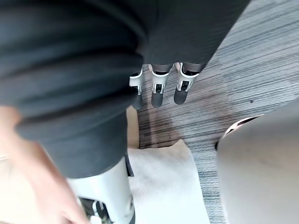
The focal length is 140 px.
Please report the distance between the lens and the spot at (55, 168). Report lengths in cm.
16.2
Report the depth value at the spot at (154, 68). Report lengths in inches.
5.3
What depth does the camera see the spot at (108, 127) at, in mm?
61
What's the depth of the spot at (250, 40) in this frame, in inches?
19.1
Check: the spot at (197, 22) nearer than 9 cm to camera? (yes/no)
yes
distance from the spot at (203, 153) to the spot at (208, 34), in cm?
49.0
